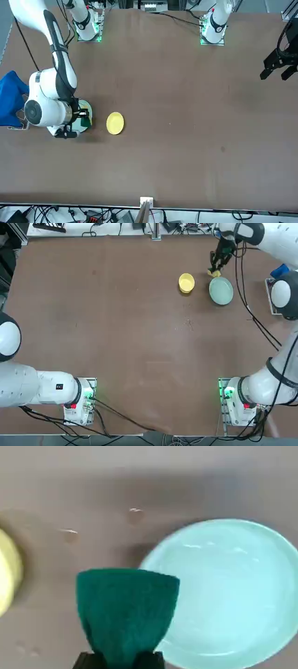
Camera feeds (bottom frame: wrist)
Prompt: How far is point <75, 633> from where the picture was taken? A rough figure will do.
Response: 327 mm or so.

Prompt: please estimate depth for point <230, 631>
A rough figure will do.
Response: Close to 311 mm.

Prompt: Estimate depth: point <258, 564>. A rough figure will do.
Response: Around 284 mm.

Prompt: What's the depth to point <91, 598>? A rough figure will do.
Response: Roughly 128 mm.

